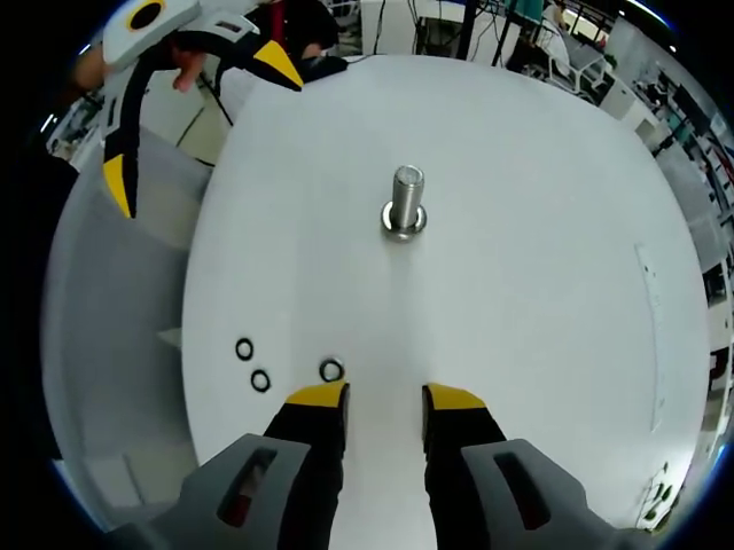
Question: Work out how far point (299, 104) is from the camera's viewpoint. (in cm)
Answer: 26.2 cm

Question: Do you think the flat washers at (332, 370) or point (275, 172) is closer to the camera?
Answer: The flat washers at (332, 370)

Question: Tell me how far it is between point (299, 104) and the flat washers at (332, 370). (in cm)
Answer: 33.1 cm

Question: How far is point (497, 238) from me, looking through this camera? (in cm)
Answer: 19.2 cm

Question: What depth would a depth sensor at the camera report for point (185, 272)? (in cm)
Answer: 19.4 cm

